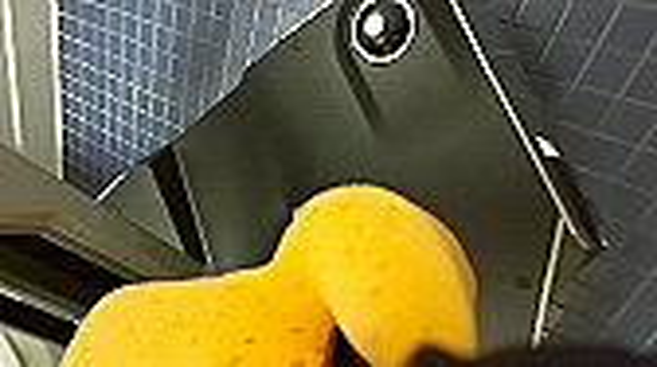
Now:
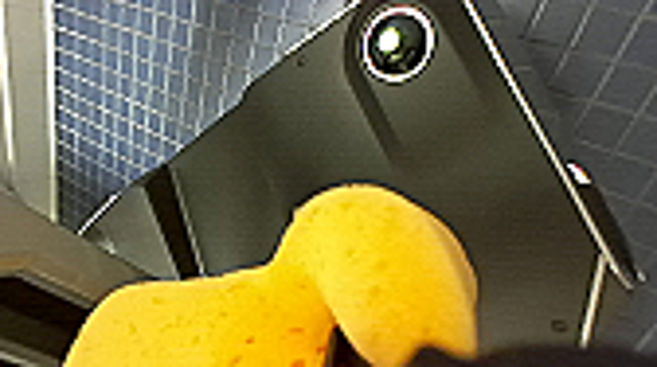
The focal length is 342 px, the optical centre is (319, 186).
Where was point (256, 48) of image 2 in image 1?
[255, 33]
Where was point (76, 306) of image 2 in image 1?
[98, 267]
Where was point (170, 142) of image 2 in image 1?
[173, 126]
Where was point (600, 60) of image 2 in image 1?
[584, 44]
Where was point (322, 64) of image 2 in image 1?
[315, 48]
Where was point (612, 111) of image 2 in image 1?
[593, 93]
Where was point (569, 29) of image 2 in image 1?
[553, 14]
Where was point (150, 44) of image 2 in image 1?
[153, 32]
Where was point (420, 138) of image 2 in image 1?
[403, 116]
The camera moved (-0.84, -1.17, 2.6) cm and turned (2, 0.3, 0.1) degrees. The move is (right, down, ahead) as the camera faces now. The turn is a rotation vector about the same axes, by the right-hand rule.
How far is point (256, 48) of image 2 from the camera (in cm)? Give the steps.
Same point in image 1: (255, 33)
Lens distortion: small
Corrected for the turn = (255, 33) rotated by (-2, -0.3, -0.1) degrees = (254, 47)
Disparity in x = 254 − 256 = -2 px, too small to triangulate
Depth by eye ≈ 63.5 cm
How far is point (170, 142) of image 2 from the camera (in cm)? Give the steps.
Same point in image 1: (173, 126)
Lens distortion: small
Corrected for the turn = (173, 126) rotated by (-2, -0.3, -0.1) degrees = (172, 138)
Disparity in y = 138 − 142 = -4 px, too small to triangulate
Depth by eye ≈ 79.5 cm
